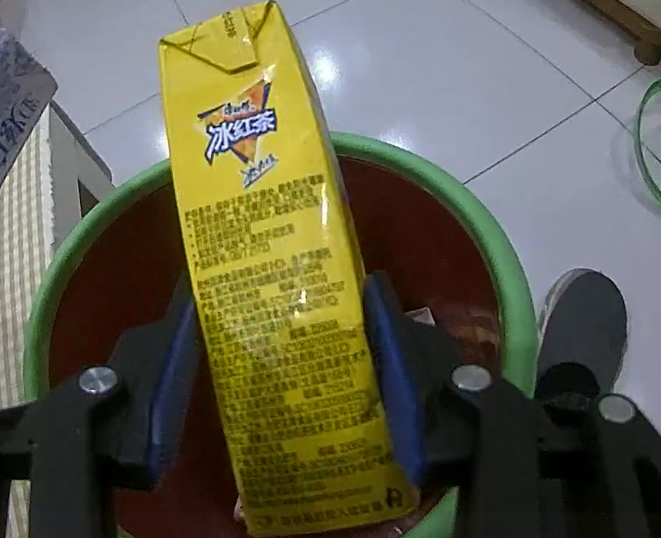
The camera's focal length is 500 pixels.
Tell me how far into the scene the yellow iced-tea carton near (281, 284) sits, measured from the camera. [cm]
10.8 cm
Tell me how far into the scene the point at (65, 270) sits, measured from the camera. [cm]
24.6 cm
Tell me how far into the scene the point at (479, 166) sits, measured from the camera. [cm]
79.5 cm
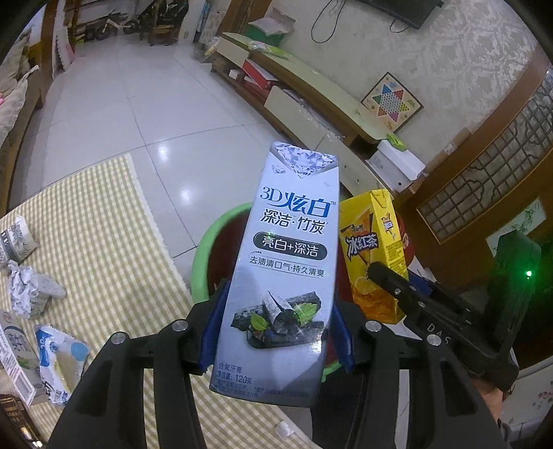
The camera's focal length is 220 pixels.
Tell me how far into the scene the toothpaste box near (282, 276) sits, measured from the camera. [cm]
9.6 cm
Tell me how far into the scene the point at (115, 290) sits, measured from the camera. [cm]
18.5 cm
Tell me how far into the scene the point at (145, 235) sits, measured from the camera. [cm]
23.2 cm
